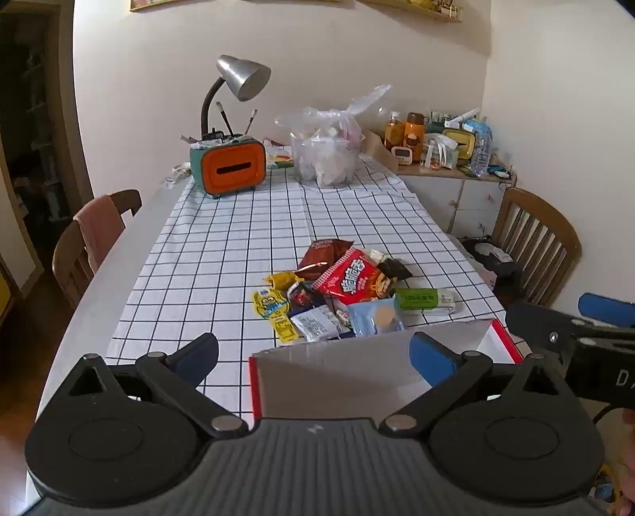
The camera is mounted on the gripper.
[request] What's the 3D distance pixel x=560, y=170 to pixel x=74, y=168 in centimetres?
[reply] 329.3
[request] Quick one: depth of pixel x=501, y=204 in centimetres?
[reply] 107.0
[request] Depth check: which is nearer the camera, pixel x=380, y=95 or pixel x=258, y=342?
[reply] pixel x=258, y=342
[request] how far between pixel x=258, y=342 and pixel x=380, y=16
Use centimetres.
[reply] 124.5
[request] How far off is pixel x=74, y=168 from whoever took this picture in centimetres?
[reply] 190.4
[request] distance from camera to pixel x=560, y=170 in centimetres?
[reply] 77.1
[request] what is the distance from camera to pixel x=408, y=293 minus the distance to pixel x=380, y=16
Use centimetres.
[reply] -39.3
